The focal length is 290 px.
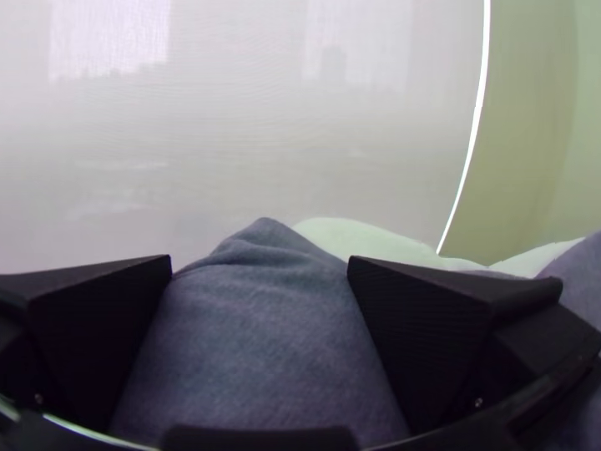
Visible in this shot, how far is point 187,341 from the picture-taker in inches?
2.77

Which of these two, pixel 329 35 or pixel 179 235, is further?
pixel 179 235

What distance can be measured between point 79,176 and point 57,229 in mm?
94

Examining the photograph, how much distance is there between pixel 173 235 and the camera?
37.0cm

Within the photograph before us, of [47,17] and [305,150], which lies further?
[305,150]

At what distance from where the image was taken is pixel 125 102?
26.1cm

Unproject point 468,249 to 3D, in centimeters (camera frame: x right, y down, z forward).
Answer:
(42.9, 7.1, 63.9)

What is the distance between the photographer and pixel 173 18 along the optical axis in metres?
0.233

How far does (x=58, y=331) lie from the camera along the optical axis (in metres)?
0.040

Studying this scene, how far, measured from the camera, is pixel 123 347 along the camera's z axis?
6.4 cm

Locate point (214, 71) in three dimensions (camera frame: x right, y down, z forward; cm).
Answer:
(-9.6, -17.7, 28.6)

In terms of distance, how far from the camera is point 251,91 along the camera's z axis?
12.42 inches

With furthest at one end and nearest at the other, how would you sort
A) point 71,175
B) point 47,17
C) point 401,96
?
1. point 401,96
2. point 71,175
3. point 47,17

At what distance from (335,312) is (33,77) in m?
0.386

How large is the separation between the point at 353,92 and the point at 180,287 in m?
0.365

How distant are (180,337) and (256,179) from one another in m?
0.322

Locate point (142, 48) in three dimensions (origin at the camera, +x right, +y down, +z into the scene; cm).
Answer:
(-17.2, -19.4, 23.7)

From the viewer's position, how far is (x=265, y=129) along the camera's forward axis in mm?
347

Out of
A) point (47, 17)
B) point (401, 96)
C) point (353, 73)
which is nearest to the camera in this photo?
point (47, 17)

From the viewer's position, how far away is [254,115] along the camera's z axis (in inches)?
13.10

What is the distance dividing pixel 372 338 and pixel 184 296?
6.2 cm

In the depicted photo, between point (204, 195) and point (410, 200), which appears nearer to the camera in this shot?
point (204, 195)

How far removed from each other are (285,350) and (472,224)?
2.241 feet
